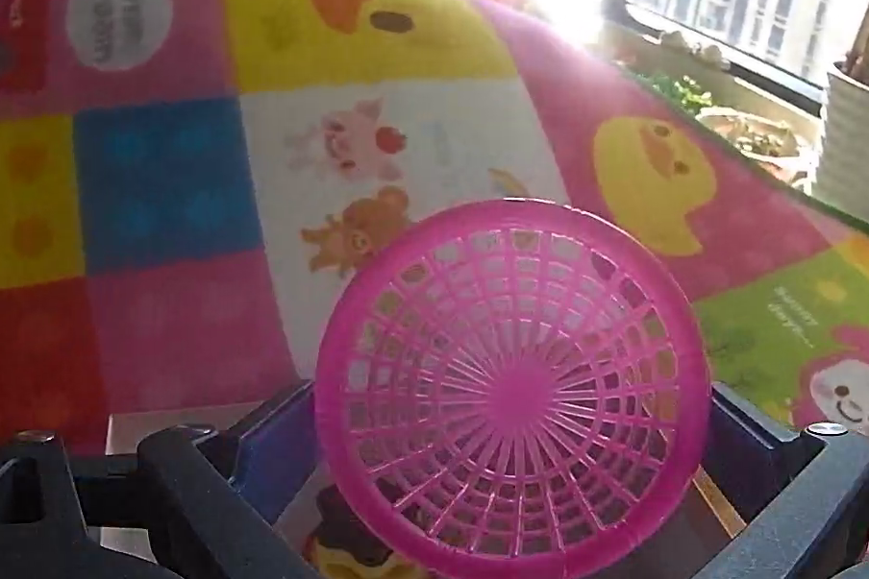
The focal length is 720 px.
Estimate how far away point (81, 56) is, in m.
0.370
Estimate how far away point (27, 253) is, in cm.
32.0
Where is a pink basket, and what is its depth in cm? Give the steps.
Position in the image: (463, 457)
Opposite edges: (314, 392), (708, 392)
Span in pixels = 708 - 314 = 394 px
Actual span ~ 6.9 cm
Depth = focal length * actual span / span in pixels = 720 * 6.9 / 394 = 12.6 cm
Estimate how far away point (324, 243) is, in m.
0.396
